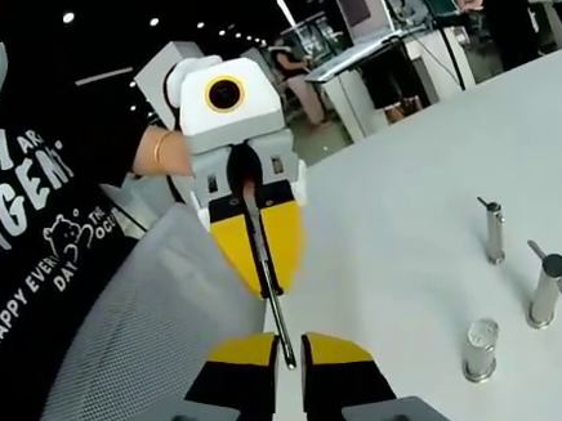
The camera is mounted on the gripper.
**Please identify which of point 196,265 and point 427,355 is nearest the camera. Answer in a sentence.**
The nearer to the camera, of point 196,265 and point 427,355, is point 427,355.

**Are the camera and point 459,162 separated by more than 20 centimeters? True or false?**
True.

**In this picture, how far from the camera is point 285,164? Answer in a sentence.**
The image puts point 285,164 at a depth of 17.0 centimeters.

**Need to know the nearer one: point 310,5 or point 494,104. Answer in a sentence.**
Of point 310,5 and point 494,104, the camera is closer to point 494,104.

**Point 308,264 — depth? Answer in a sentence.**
Along the camera's viewing axis, point 308,264 is 33.8 centimeters out.

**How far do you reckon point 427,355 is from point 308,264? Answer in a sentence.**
As the crow flies, point 427,355 to point 308,264 is 19.4 centimeters.

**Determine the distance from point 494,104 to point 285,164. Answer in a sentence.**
Point 494,104 and point 285,164 are 47.6 centimeters apart.

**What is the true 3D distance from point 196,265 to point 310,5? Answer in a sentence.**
In the real scene, point 196,265 and point 310,5 are separated by 524.2 centimeters, point to point.

